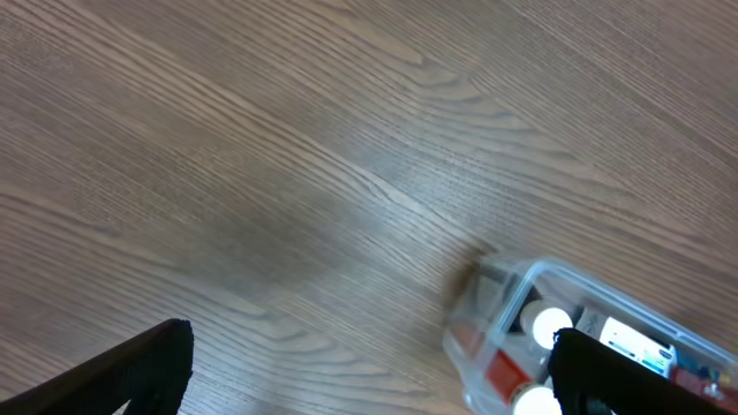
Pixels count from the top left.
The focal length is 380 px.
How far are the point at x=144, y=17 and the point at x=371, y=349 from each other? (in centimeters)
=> 36.6 cm
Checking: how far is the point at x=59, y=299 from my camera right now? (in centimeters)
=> 32.7 cm
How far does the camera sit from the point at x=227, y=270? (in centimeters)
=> 34.4 cm
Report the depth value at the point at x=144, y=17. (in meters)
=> 0.323 m
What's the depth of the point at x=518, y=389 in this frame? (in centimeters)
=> 25.1 cm
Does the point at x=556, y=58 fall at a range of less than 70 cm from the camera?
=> Yep
